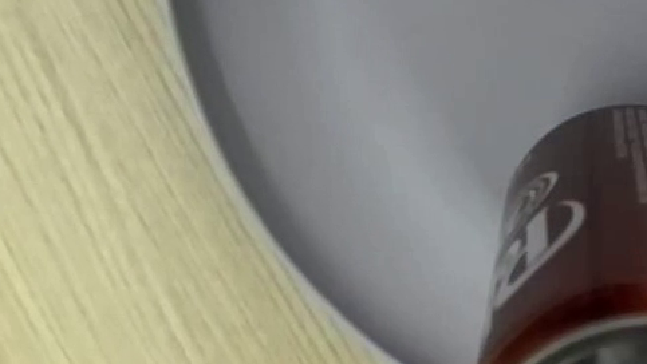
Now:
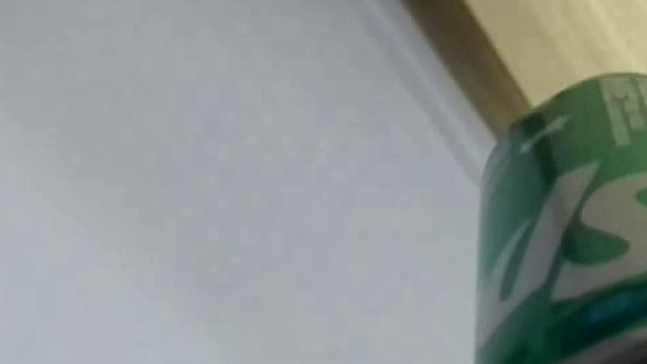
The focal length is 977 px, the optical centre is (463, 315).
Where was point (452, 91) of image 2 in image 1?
out of view
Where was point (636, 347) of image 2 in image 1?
moved
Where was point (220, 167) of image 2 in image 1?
out of view
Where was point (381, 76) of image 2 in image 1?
out of view
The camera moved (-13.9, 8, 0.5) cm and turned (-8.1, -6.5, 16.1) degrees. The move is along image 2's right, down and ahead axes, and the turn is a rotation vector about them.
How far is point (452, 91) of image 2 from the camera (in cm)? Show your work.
In image 1: out of view, so can't triangulate
Depth ≈ 30.2 cm
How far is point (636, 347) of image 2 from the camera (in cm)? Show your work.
In image 1: it moved, so can't triangulate
Depth ≈ 13.1 cm
